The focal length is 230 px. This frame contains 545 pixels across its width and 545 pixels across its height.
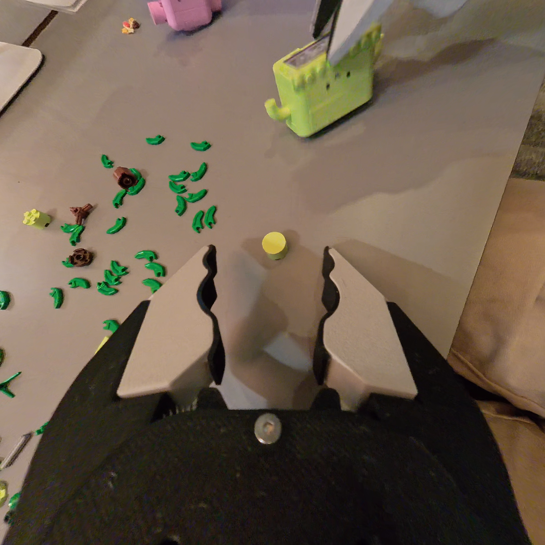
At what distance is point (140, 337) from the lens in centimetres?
7.6

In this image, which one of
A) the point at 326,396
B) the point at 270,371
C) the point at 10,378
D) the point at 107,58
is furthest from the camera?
the point at 107,58

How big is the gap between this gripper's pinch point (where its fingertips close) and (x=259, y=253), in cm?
1.7

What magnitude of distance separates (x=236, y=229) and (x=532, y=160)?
1207mm

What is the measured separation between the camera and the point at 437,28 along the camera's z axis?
19.1 centimetres

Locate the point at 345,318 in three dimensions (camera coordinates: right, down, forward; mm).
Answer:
(27, 17, 84)

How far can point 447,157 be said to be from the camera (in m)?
0.159

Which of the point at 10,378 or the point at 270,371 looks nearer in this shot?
the point at 270,371

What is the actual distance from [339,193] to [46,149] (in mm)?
314

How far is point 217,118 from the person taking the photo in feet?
0.698

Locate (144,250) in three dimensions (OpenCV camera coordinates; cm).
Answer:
(-10.3, -1.8, 18.4)

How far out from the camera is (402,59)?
7.47 inches

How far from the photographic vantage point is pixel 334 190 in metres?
0.170

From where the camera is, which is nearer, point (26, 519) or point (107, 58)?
point (26, 519)

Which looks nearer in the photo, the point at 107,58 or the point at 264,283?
the point at 264,283

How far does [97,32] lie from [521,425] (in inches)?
24.73

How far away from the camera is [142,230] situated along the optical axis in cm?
19.3

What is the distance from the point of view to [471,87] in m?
0.170

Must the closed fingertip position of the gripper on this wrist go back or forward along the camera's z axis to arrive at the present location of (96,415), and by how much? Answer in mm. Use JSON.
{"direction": "back", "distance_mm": 97}

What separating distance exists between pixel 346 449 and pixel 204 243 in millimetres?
160

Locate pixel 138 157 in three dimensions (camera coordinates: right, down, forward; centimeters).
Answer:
(-12.8, -11.0, 21.8)

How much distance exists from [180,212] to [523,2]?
32.0cm

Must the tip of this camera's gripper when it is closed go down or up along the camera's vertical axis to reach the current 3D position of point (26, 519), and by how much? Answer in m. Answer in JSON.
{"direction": "down", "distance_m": 0.059}

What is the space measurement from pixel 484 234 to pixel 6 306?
36.7 centimetres

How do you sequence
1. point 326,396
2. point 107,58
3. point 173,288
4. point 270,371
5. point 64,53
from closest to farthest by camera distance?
point 326,396 < point 173,288 < point 270,371 < point 107,58 < point 64,53

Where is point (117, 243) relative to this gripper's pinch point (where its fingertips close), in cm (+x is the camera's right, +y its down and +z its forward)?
(-13.1, -1.0, 4.1)

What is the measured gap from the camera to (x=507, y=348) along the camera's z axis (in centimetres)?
19.6
